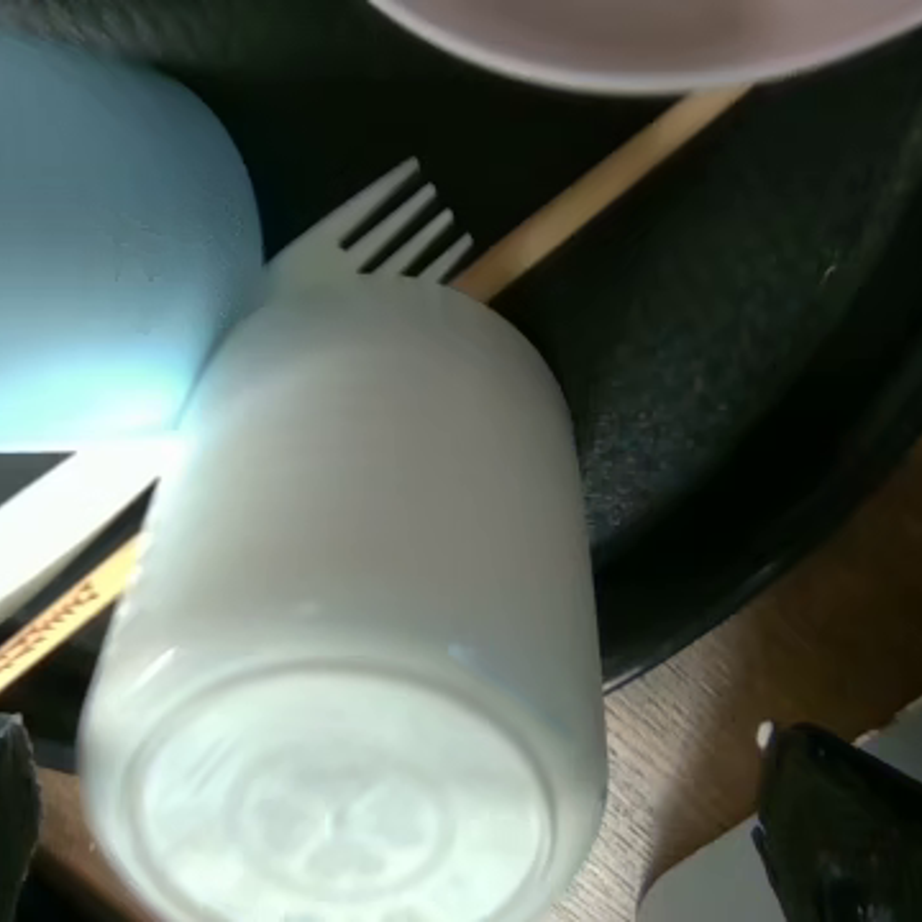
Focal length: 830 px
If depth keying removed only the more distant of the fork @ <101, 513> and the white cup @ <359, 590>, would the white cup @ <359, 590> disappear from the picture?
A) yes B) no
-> B)
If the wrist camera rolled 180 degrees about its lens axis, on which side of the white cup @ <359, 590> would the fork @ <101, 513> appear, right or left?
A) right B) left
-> A)
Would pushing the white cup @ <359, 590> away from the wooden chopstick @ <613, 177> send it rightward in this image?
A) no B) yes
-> A)
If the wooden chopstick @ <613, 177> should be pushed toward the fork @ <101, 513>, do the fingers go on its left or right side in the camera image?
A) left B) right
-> B)
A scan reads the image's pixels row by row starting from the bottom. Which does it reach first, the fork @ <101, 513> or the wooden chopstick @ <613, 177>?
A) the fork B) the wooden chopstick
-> A)
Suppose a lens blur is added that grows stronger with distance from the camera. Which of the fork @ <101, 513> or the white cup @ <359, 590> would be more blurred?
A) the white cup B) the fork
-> B)
